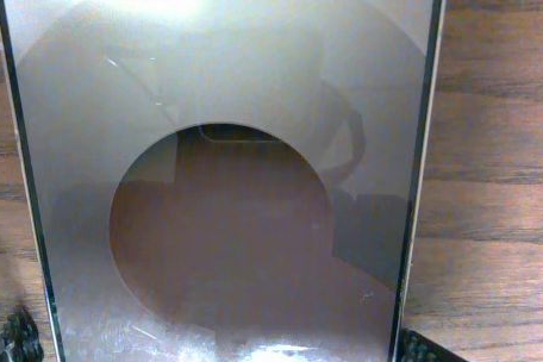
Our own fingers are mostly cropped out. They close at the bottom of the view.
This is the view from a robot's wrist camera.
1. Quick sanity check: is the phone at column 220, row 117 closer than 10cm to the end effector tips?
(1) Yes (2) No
(1)
